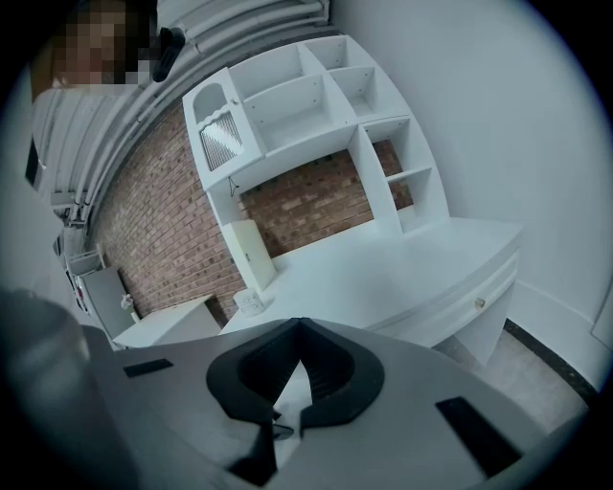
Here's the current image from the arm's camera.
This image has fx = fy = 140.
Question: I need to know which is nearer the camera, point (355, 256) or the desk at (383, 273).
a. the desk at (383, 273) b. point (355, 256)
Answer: a.

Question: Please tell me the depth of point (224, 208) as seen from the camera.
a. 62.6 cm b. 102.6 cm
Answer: a.

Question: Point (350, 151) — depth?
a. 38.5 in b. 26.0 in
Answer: b.

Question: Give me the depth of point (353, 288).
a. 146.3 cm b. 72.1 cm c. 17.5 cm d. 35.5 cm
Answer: d.

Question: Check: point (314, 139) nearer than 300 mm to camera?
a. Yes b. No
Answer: b.

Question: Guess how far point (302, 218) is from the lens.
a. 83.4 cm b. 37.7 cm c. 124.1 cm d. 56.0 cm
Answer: a.

